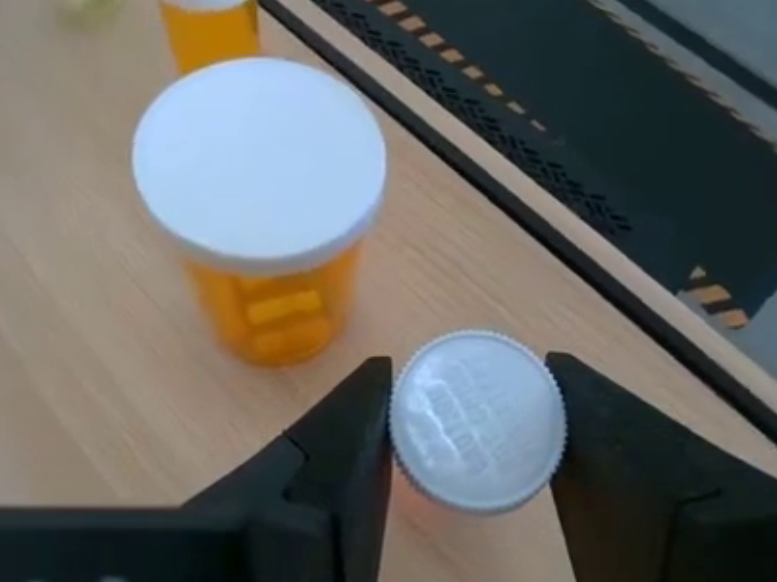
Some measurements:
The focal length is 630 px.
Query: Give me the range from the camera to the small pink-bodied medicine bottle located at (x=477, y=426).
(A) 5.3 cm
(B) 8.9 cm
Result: (B)
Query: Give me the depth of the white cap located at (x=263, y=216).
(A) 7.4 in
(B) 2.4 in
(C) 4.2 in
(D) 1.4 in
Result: (C)
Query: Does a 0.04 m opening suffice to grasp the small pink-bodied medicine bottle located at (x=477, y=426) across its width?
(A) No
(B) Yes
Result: (B)
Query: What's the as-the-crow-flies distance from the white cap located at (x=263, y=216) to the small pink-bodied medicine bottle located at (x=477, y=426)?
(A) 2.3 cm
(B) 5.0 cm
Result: (B)
